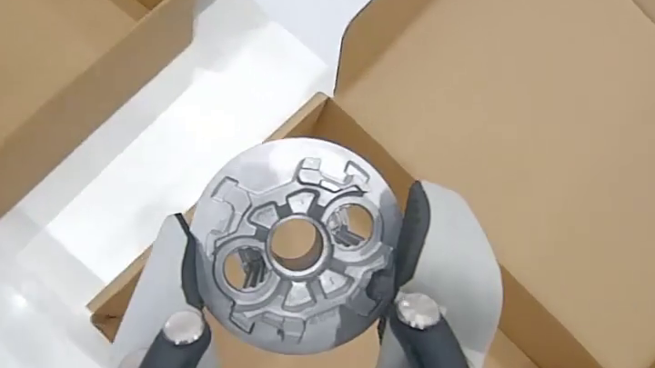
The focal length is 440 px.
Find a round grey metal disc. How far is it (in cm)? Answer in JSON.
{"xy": [313, 298], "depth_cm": 11.9}
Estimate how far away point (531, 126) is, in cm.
30.1
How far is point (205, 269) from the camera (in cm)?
11.7
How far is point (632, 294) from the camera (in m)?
0.30
